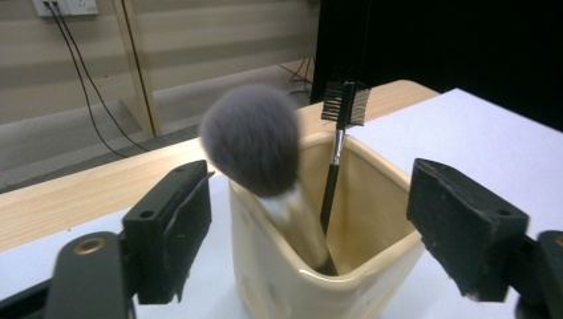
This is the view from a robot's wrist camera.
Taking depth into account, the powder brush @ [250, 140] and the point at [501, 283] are 8 cm apart.
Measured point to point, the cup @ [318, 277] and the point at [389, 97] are 47 cm apart.
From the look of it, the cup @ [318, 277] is 10 cm from the camera.
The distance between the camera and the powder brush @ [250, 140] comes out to 10 cm.
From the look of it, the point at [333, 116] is 17 cm from the camera.
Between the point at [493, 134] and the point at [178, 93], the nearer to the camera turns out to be the point at [493, 134].
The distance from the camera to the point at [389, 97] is 51 cm.
